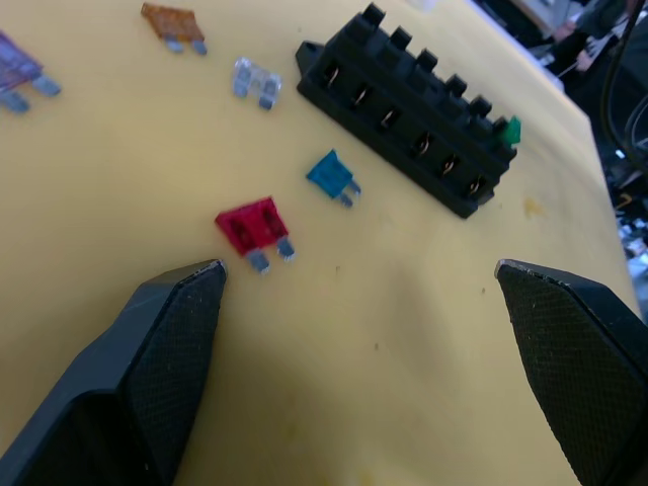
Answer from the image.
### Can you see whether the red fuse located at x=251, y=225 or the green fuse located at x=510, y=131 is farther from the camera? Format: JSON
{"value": "green fuse"}

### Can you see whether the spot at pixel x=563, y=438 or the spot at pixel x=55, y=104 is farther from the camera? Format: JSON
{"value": "spot at pixel x=55, y=104"}

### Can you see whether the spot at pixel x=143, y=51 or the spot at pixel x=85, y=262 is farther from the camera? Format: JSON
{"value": "spot at pixel x=143, y=51"}

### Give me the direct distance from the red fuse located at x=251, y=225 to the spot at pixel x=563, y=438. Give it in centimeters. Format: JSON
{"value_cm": 8.5}

